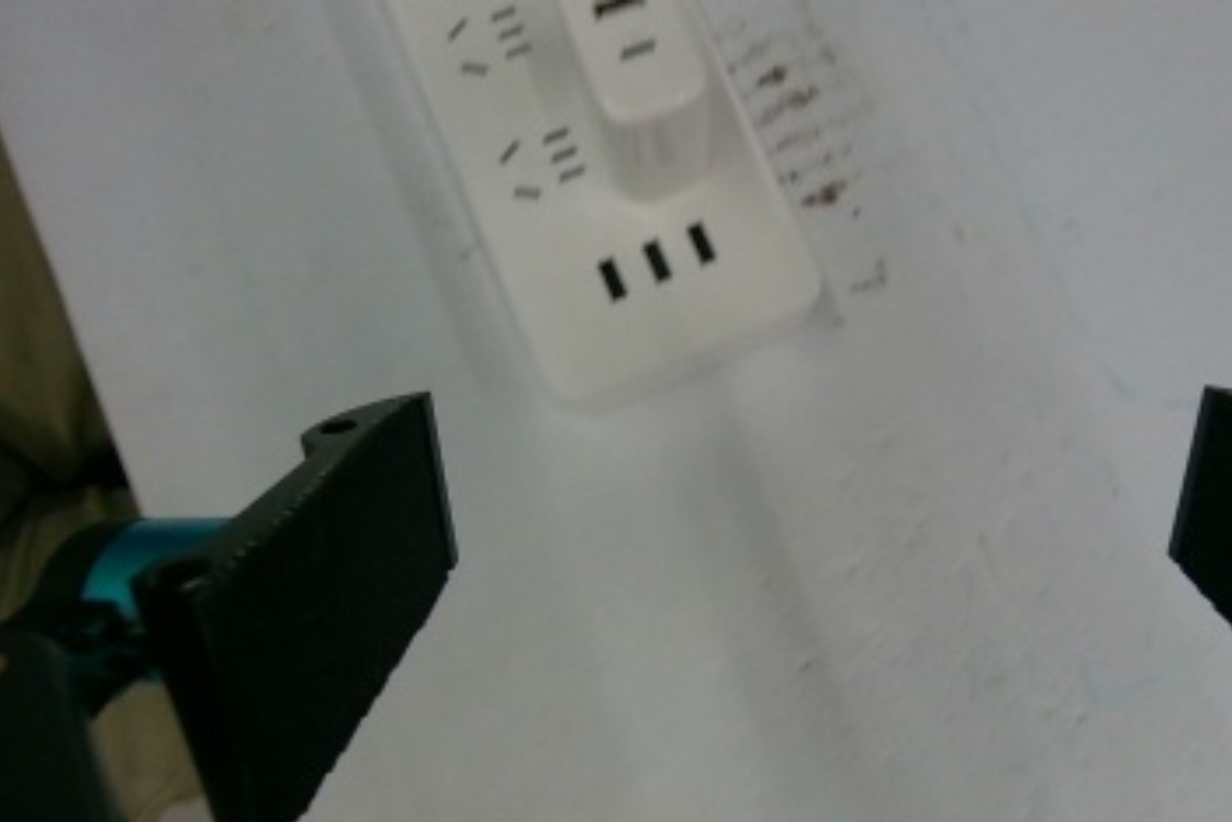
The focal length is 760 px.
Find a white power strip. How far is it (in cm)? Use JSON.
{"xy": [656, 264], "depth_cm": 22.0}
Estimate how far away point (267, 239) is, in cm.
24.4
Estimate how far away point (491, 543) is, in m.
0.24
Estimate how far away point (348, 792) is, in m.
0.23
